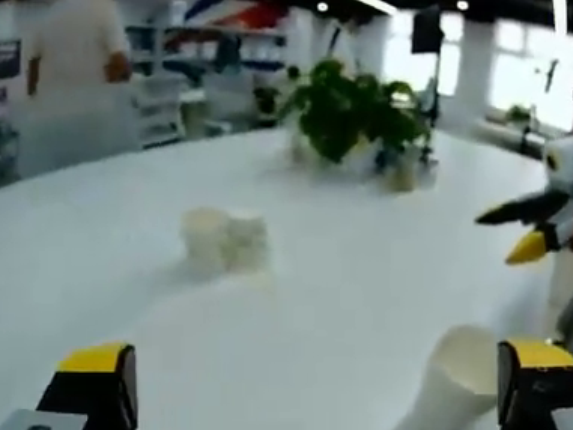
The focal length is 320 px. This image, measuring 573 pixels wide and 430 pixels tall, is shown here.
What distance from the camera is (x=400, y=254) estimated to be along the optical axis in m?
0.513

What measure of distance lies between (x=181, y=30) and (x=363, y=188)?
16.545 ft

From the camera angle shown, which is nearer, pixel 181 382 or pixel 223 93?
pixel 181 382

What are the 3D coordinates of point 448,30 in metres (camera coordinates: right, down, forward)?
(2.777, -3.224, 4.376)

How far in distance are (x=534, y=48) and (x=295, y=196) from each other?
17.754ft

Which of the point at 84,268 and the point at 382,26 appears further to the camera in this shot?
the point at 382,26

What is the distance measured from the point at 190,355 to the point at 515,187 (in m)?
1.106

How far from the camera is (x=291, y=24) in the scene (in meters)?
5.645

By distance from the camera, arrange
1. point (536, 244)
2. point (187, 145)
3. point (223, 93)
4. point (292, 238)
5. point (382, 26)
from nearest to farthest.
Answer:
point (536, 244) < point (292, 238) < point (187, 145) < point (223, 93) < point (382, 26)

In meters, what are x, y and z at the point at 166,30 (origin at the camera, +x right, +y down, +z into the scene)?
(-1.977, -2.914, 4.248)

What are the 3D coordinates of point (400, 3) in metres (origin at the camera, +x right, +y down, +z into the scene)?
(2.058, -3.941, 4.731)

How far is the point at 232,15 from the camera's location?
4910 mm

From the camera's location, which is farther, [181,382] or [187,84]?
[187,84]

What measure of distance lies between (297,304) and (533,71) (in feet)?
18.181

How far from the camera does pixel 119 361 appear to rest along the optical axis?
88 mm

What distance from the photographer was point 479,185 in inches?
34.76

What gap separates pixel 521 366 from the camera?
0.244 feet

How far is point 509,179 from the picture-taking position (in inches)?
38.60

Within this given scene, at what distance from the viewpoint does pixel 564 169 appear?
0.263 meters

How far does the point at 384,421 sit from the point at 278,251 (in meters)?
0.316

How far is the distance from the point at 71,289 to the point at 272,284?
0.302 m

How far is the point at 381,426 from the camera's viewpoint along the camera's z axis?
0.239m

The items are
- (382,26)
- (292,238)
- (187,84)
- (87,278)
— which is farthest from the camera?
(382,26)
